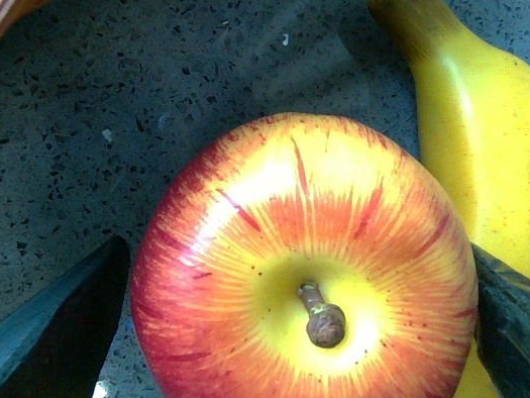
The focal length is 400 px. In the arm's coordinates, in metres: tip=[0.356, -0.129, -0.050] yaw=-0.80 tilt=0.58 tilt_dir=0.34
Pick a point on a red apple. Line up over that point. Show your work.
Red apple: pixel (296, 200)
Spot straight below the gripper: (287, 250)
Gap right in the picture ≈ -0.011 m, ignoring height (the point only appears right of the landing spot because of the viewpoint)
Gap up in the picture ≈ 0.016 m
Picture right, in the arm's axes = (cos(yaw), sin(yaw)) = (cos(-0.80), sin(-0.80)) = (0.697, -0.717)
Picture up, in the arm's axes = (-sin(yaw), cos(yaw)) = (0.717, 0.697)
Move = gap right · picture right + gap up · picture up = -0.011 · (0.697, -0.717) + 0.016 · (0.717, 0.697) = (0.004, 0.019) m
New position = tip + move = (0.356, -0.129) + (0.004, 0.019) = (0.360, -0.110) m
Length of the move = √(0.004² + 0.019²) = 0.019 m
Already lined up (within 0.02 m)? 0.019 < 0.02, so yes
